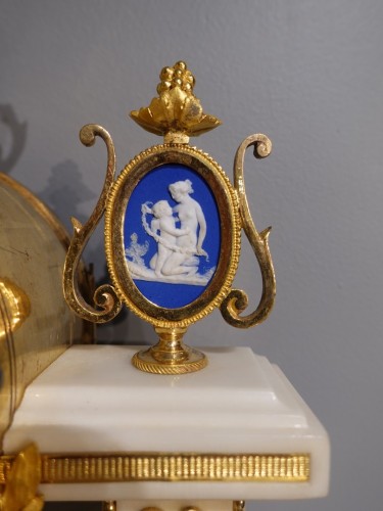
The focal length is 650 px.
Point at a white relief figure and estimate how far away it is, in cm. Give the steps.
Position in the image: (173, 240)
Edge pixels: (166, 281), (181, 181)
Size in pixels = √((181 - 166)² + (281 - 181)²) = 101 px
Real size ≈ 3.7 cm
Distance = focal length · real size / size in pixels = 650 · 3.7 / 101 = 23.8 cm
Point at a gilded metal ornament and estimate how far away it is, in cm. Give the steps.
Position in the image: (174, 230)
Edge pixels: (168, 371), (180, 61)
Size in pixels = √((180 - 168)² + (371 - 61)²) = 310 px
Real size ≈ 11.5 cm
Distance = focal length · real size / size in pixels = 650 · 11.5 / 310 = 24.1 cm
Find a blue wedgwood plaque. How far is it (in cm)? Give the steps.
Position in the image: (172, 235)
Edge pixels: (171, 308), (173, 164)
Size in pixels = √((173 - 171)² + (308 - 164)²) = 144 px
Real size ≈ 5.3 cm
Distance = focal length · real size / size in pixels = 650 · 5.3 / 144 = 23.9 cm
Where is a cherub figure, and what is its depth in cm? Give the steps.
Position in the image: (163, 234)
Edge pixels: (160, 276), (164, 200)
Size in pixels = √((164 - 160)² + (276 - 200)²) = 76 px
Real size ≈ 2.8 cm
Distance = focal length · real size / size in pixels = 650 · 2.8 / 76 = 23.9 cm
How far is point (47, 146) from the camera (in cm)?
30.6
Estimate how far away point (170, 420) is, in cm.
21.8
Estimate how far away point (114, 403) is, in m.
0.22
